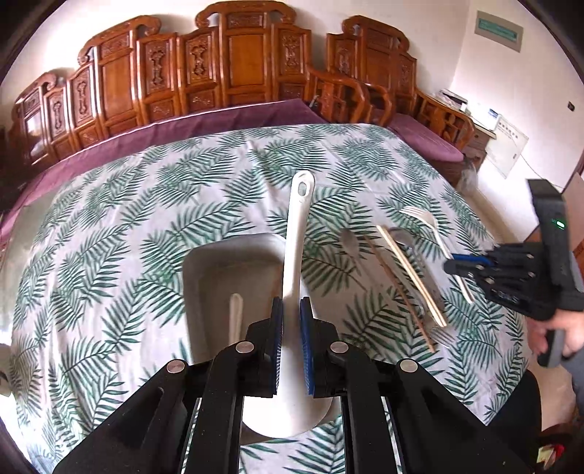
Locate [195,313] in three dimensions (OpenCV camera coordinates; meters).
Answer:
(-0.104, 0.070, 0.219)

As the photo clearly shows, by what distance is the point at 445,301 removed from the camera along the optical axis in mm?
279

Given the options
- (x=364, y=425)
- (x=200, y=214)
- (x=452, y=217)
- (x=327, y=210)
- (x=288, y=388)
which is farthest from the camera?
(x=452, y=217)

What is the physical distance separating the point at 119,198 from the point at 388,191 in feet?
1.827

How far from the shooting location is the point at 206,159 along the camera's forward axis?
44.1cm

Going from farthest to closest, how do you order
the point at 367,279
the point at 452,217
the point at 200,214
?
the point at 452,217 → the point at 200,214 → the point at 367,279

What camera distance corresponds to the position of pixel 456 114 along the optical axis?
886 mm

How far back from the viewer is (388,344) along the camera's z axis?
24.0 cm

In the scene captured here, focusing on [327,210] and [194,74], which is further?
[194,74]

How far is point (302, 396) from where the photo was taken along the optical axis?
9.7cm

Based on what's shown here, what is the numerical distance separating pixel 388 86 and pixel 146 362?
1695mm

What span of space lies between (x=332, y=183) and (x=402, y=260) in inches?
7.75

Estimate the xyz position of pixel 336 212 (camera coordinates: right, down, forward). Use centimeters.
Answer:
(7.5, -6.0, 36.8)

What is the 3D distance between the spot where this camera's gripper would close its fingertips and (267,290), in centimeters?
14.4

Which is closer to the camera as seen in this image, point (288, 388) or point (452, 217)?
point (288, 388)

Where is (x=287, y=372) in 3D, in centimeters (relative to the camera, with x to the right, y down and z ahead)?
(-0.2, 6.2, 10.0)

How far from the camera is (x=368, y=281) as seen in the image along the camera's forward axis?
0.961 feet

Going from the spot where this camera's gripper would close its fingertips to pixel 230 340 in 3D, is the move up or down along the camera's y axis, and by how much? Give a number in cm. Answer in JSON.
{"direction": "down", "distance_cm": 6.5}

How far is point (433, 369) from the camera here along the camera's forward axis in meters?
0.217

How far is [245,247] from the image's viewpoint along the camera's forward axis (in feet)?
0.863

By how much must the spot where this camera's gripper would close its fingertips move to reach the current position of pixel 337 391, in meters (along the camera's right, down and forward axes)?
(0.016, 0.014, -0.066)

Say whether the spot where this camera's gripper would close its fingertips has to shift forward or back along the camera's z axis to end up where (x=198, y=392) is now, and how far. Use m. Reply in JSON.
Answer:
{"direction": "back", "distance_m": 0.067}

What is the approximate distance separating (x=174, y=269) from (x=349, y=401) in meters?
0.287

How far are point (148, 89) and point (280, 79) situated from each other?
0.707m

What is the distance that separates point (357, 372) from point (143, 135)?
1134mm

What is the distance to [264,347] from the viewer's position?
8.3 cm

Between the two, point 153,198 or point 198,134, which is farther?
point 198,134
